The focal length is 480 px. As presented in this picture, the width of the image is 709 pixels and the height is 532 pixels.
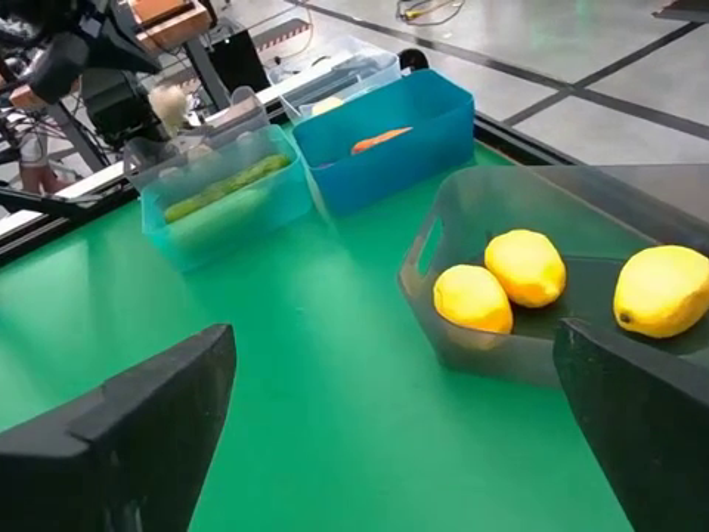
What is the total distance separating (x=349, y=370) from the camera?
0.385 metres

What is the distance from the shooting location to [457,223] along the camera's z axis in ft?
1.296

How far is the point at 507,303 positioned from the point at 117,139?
58.4 centimetres

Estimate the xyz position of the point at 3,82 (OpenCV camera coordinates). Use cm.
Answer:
(-154.2, -80.9, 206.5)

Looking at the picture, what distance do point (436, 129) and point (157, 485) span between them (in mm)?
483

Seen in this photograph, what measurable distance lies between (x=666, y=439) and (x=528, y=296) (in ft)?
0.914

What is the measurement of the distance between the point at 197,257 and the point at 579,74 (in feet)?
8.563

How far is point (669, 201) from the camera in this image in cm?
33.3

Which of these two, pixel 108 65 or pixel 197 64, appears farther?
pixel 197 64

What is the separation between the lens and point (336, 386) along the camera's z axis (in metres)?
0.377

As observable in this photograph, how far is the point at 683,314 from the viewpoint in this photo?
29.1 cm

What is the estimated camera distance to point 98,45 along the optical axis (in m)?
0.479

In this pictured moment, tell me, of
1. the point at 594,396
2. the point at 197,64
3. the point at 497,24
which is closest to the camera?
the point at 594,396

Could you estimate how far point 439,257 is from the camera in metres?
0.378

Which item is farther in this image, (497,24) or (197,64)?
(497,24)

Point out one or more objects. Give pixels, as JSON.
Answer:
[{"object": "grey tub", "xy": [609, 281]}]

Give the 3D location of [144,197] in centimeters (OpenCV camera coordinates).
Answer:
(-26.0, -8.5, 58.7)

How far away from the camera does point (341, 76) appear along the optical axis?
803 mm
